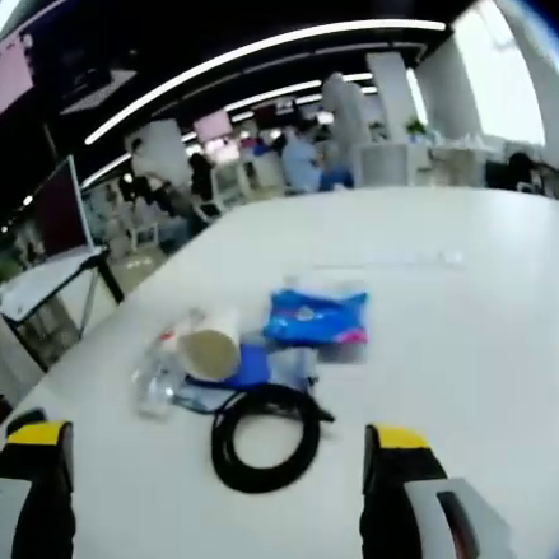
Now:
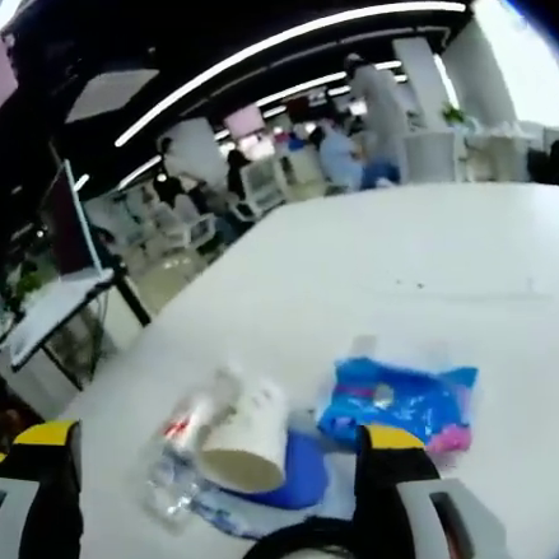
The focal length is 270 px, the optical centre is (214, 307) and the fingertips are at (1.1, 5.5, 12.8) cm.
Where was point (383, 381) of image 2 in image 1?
[305, 305]
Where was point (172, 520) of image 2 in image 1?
[158, 413]
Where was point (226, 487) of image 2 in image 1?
[198, 378]
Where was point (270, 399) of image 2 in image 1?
[229, 314]
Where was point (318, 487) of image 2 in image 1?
[264, 375]
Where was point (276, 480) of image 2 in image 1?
[235, 362]
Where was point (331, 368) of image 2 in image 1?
[269, 298]
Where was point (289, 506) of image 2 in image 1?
[245, 385]
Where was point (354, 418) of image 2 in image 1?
[285, 327]
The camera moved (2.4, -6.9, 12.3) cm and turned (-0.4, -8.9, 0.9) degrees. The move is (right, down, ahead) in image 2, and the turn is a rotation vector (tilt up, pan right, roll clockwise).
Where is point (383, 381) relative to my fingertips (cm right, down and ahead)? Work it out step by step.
In image 1: (305, 305)
Lens distortion: too large to triangulate
Estimated depth ≈ 18.7 cm
Right of the camera ≈ 14.2 cm
Down from the camera ≈ 6.2 cm
Offset = (right, down, depth) - fingertips = (14.2, 6.2, 18.7) - (1.1, 5.5, 12.8) = (13.1, 0.7, 5.9) cm
Between the fingers? no
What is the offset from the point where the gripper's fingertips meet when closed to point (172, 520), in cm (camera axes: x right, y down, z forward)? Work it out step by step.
In image 1: (158, 413)
Lens distortion: too large to triangulate
Estimated depth ≈ 19.4 cm
Right of the camera ≈ -3.9 cm
Down from the camera ≈ 20.1 cm
Offset = (right, down, depth) - fingertips = (-3.9, 20.1, 19.4) - (1.1, 5.5, 12.8) = (-5.0, 14.6, 6.6) cm
Between the fingers? no
